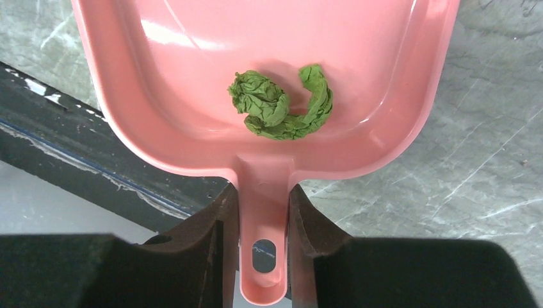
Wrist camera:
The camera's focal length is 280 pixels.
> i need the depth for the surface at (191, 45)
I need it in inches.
about 5.2 inches
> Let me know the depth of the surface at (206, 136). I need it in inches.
about 5.7 inches
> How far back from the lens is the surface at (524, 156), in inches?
about 7.1 inches
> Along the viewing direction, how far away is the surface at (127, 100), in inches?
about 5.0 inches
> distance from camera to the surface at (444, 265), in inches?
about 1.3 inches
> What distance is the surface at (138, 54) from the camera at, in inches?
about 5.1 inches
